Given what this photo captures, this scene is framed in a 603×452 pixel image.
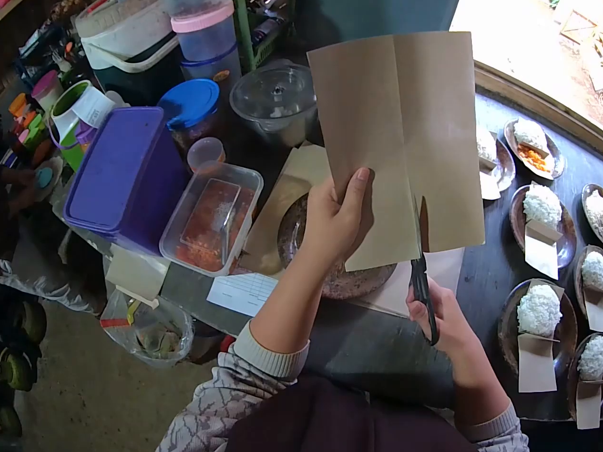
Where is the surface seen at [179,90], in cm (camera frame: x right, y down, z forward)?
(-26.2, -26.9, 51.8)

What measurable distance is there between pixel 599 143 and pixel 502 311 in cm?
70.5

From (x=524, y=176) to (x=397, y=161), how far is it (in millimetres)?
403

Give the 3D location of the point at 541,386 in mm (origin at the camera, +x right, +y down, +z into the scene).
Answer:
(367, 270, 295)

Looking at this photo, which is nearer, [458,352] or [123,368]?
[458,352]

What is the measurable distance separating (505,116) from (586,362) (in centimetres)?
62.6

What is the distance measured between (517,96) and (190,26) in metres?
0.817

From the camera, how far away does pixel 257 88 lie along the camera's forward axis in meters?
0.506

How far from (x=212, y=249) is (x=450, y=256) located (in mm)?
381

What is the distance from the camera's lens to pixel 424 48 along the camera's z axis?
8.80 inches

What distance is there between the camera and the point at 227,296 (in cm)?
43.9

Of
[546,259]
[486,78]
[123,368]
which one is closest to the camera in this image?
[546,259]

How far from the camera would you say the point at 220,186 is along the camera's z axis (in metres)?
0.455

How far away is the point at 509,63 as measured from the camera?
184.2cm

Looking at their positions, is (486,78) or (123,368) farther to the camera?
(123,368)

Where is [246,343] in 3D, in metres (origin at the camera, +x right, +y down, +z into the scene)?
(-0.074, 0.147, 0.345)

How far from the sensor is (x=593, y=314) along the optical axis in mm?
331

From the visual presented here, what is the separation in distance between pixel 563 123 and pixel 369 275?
0.741 meters

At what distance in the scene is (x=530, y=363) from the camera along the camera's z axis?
1.067ft

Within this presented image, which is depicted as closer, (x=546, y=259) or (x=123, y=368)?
(x=546, y=259)

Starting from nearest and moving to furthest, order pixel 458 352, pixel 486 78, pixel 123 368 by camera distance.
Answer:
pixel 458 352
pixel 486 78
pixel 123 368

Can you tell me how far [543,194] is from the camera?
1.416 feet

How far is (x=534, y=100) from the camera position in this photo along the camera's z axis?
55.6 centimetres
